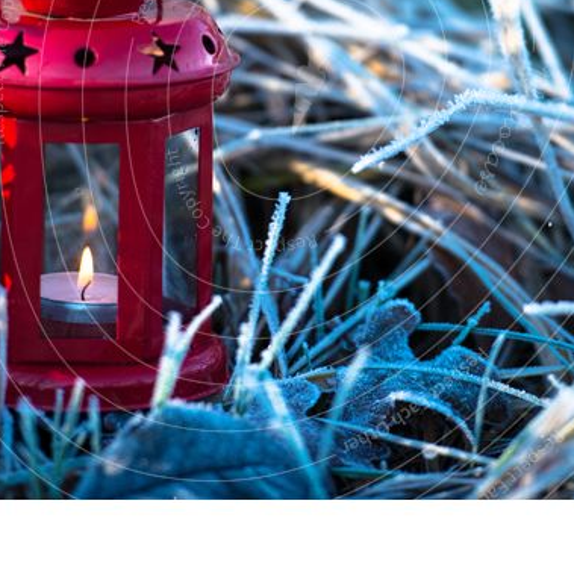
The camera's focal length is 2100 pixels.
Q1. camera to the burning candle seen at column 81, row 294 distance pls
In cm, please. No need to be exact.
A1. about 94 cm

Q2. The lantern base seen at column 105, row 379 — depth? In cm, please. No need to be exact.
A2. about 90 cm

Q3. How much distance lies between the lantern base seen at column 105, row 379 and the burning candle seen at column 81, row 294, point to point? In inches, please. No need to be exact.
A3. about 2 in

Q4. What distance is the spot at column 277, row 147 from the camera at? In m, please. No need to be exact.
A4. about 1.10 m

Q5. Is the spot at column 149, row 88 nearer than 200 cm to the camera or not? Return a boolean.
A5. true

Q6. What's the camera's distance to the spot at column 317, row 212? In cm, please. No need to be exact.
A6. about 106 cm

